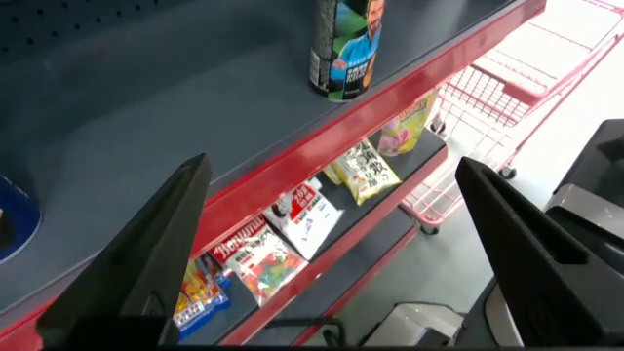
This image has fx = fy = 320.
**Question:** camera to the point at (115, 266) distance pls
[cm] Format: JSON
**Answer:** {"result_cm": 7.7}

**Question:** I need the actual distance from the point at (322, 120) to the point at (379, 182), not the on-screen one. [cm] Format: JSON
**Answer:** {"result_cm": 47.9}

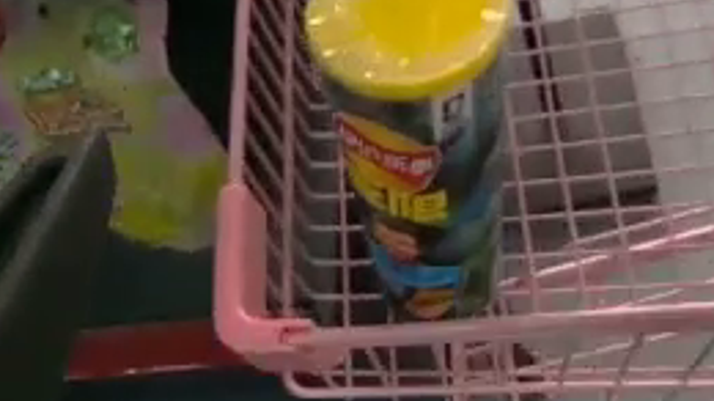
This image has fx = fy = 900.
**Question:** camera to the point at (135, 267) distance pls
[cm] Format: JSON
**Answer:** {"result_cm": 65.8}

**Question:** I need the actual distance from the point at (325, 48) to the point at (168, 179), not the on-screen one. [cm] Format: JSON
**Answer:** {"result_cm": 31.7}

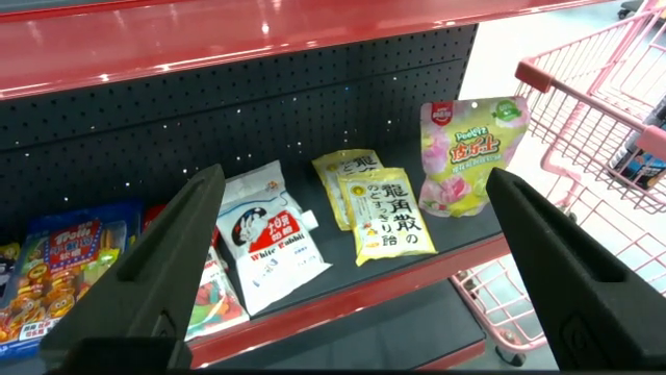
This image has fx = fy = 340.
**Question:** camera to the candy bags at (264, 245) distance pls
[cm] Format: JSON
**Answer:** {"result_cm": 52.4}

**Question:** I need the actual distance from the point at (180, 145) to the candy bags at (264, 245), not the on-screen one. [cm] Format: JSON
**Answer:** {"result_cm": 23.4}

